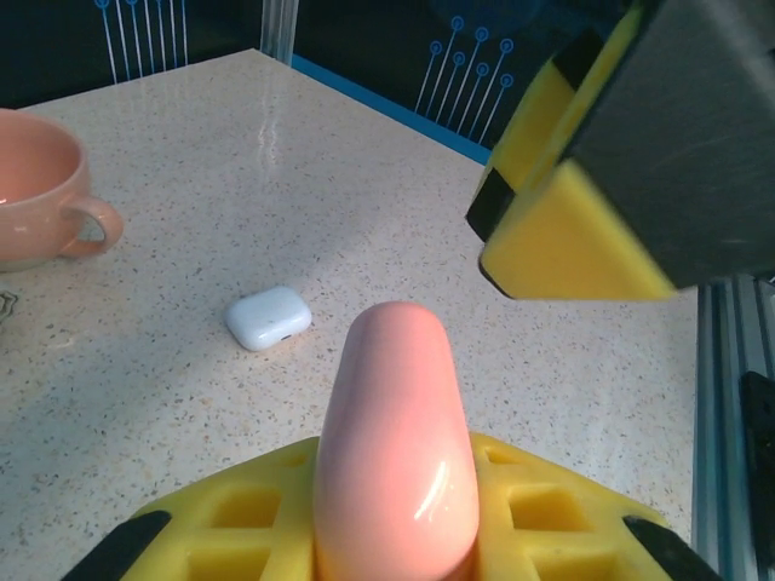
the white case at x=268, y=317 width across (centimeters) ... 6
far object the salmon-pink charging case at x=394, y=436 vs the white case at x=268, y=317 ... white case
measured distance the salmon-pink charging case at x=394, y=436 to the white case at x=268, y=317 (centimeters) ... 30
